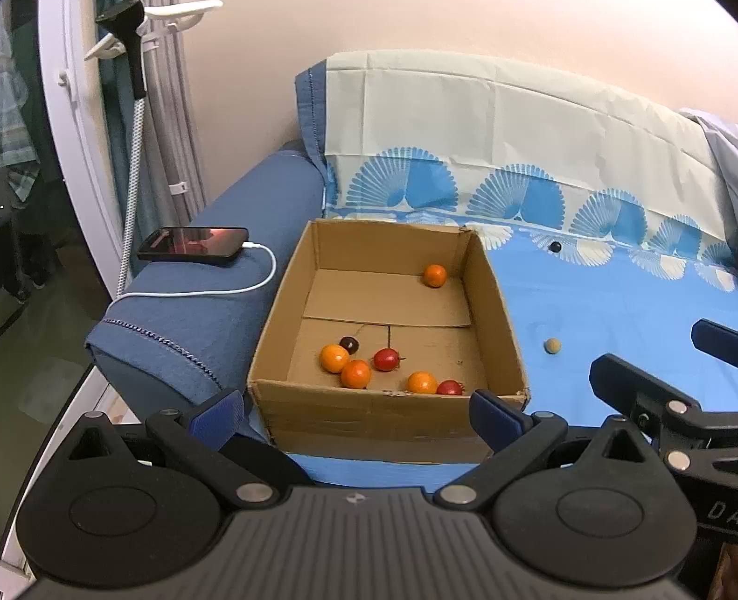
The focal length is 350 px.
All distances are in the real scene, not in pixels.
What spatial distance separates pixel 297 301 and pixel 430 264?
0.800 feet

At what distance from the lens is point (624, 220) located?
76.0cm

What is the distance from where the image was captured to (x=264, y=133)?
0.96 m

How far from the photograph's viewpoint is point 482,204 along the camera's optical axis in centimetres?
80.5

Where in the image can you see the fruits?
[355,374]

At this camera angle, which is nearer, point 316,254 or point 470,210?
point 316,254

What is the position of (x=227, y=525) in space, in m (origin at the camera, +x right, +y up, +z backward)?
(-0.025, -0.040, -0.048)

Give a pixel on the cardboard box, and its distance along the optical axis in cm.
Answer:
(382, 423), 33.5 cm

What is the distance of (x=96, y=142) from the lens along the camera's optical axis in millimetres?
713

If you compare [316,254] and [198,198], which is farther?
[198,198]

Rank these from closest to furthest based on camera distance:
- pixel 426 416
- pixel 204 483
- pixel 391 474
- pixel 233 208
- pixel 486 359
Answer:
1. pixel 204 483
2. pixel 426 416
3. pixel 391 474
4. pixel 486 359
5. pixel 233 208

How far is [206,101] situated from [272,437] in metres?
1.04

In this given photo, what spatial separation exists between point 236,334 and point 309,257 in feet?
0.74

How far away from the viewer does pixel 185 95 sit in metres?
0.84

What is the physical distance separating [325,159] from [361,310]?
1.456 feet

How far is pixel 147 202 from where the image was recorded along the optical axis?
772 mm

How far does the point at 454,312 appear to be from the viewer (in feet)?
1.80

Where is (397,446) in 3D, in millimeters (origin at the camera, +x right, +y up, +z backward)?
(32, -162, -360)

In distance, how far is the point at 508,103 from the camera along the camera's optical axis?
2.240 feet
